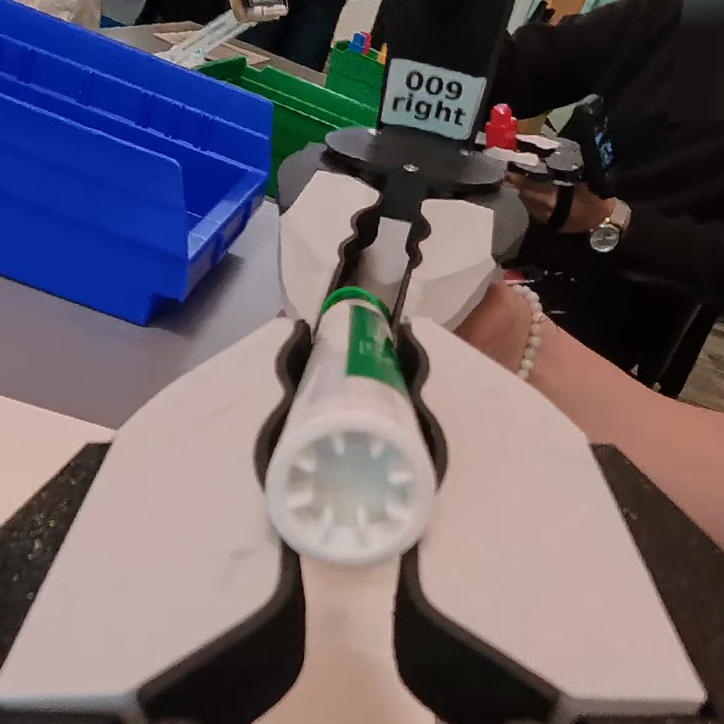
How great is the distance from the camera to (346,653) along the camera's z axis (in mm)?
242

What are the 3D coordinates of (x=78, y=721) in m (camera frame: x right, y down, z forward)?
(-0.026, 0.033, 0.060)

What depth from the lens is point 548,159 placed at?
0.800 metres

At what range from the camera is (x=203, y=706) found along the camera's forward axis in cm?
6.6

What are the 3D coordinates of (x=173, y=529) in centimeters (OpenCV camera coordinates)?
(-2.3, 2.0, 7.9)

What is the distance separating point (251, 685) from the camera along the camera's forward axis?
7.0cm

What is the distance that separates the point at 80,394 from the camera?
31.2 cm

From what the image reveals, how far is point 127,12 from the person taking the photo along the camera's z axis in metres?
3.611

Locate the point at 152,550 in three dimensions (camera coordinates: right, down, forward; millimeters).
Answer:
(-24, 22, 76)

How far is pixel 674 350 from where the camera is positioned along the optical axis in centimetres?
106.6

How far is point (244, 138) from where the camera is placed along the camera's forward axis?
1.682 ft

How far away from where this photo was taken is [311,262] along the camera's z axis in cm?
19.9
